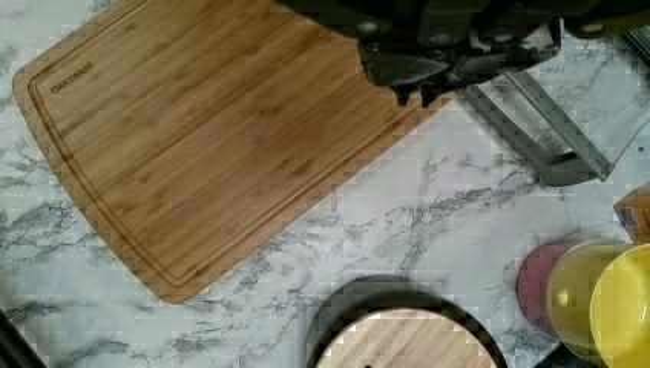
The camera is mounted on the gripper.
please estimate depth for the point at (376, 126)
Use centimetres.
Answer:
About 49.2 centimetres from the camera.
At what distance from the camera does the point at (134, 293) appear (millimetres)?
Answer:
477 millimetres from the camera.
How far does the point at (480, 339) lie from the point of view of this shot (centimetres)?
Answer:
About 33.9 centimetres.
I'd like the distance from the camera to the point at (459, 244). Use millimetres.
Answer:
Somewhere near 502 millimetres.
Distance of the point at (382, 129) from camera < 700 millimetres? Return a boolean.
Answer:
True
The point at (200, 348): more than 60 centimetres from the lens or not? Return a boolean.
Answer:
False
